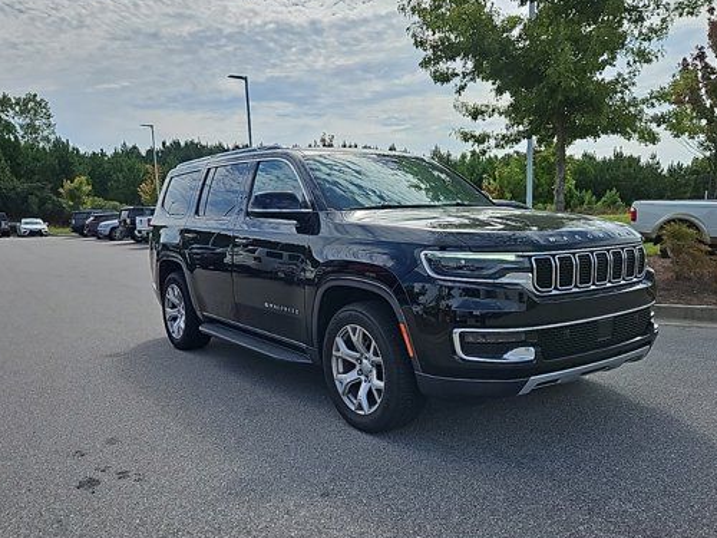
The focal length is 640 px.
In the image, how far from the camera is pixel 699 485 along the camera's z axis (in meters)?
3.16

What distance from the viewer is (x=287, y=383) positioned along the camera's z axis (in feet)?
17.1

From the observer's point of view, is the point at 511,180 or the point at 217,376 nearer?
the point at 217,376

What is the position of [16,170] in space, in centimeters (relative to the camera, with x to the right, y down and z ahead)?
(-3715, -1073, 7207)

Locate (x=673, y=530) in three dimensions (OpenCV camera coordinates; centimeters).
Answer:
(139, 115, 275)

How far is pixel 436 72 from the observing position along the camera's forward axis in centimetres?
1138

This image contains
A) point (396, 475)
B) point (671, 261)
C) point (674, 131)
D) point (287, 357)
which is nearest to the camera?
point (396, 475)

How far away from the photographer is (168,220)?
6.71 m

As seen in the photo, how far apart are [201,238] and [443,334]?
3.12m

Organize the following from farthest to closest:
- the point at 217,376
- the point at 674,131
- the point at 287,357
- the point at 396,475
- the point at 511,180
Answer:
1. the point at 511,180
2. the point at 674,131
3. the point at 217,376
4. the point at 287,357
5. the point at 396,475

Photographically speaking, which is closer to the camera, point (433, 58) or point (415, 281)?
point (415, 281)

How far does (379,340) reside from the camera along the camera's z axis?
12.6 feet

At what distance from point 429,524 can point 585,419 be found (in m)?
1.69

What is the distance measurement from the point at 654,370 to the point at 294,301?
3.05m

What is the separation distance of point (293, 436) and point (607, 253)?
7.38 feet

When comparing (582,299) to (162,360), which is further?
(162,360)

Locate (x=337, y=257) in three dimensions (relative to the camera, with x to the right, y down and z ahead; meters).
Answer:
(-0.13, -0.07, 4.12)

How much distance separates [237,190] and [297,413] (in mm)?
2102

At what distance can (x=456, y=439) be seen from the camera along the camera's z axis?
388cm

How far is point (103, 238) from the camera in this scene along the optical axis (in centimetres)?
3733

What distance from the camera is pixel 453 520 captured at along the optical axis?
293 centimetres

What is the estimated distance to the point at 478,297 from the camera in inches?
136

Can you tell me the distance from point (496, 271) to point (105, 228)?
36.2m
